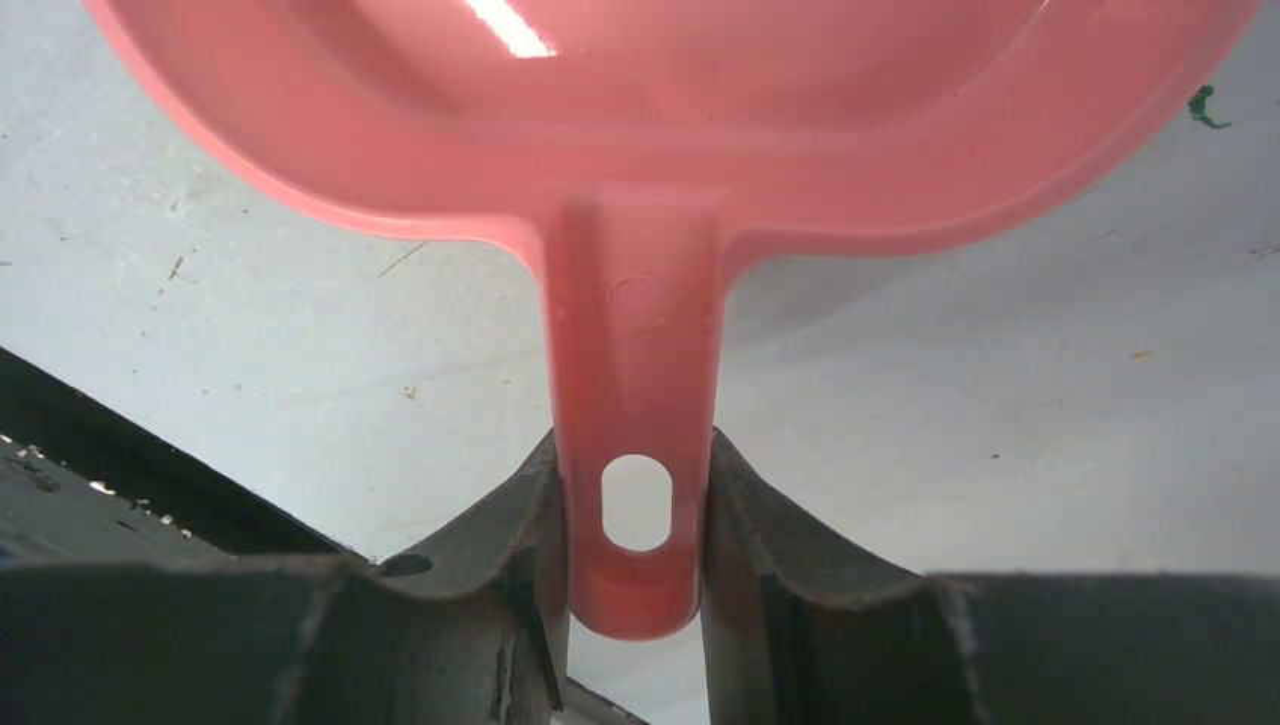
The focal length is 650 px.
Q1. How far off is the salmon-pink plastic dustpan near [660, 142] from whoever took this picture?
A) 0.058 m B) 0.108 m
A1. B

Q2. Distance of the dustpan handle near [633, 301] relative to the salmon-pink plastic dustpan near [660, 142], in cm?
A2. 2.9 cm

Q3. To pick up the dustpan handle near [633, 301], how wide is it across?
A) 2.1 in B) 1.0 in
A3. B

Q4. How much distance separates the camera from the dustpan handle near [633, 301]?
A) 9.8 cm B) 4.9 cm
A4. A

